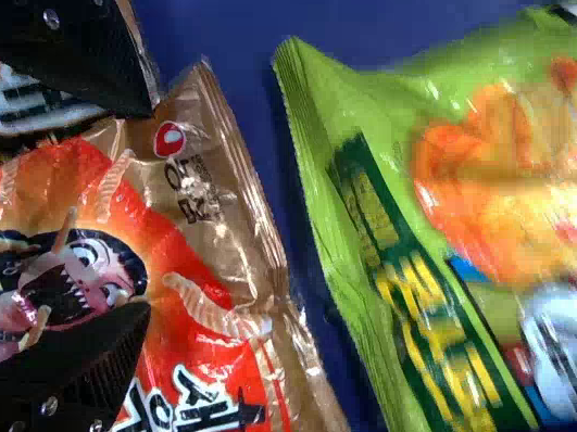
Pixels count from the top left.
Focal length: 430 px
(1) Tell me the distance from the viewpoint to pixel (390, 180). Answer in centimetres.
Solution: 14 centimetres.
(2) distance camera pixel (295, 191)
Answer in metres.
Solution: 0.20 metres.
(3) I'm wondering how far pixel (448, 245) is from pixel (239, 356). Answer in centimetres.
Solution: 9 centimetres.
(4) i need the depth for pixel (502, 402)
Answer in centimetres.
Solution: 14 centimetres.
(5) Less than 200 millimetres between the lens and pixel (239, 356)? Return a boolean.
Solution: True
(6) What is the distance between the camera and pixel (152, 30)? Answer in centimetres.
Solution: 20 centimetres.
